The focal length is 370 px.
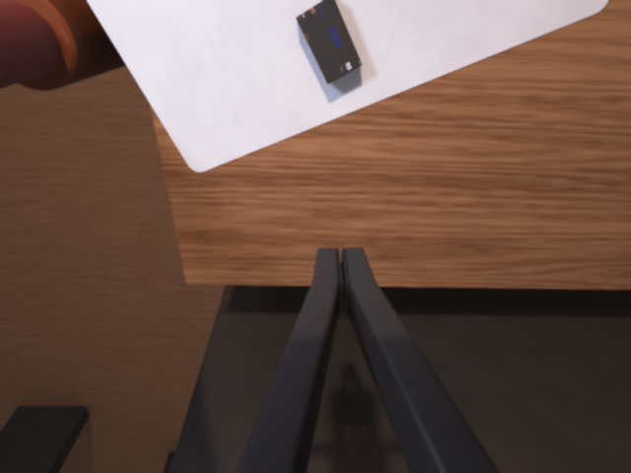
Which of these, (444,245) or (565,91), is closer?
(565,91)

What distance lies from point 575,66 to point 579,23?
0.132ft

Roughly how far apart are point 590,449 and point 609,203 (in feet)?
1.186

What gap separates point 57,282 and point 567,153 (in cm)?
184.0

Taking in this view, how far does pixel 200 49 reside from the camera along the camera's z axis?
1.203ft

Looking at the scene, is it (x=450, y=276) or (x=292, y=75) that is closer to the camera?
(x=292, y=75)

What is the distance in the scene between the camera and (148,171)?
1324 millimetres

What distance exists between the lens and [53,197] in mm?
1374

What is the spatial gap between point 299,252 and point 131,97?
1.010 metres

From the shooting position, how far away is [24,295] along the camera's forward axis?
1.622 m

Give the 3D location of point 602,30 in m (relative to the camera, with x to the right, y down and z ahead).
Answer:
(0.282, -0.203, 0.362)

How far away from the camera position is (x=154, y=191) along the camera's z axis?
136.6cm

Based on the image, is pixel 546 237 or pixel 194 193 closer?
pixel 194 193

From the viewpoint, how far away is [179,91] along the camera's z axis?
15.24 inches

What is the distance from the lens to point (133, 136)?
1256 millimetres

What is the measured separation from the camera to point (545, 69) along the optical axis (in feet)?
1.250

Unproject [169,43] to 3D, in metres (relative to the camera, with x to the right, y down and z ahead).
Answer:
(-0.144, -0.190, 0.364)
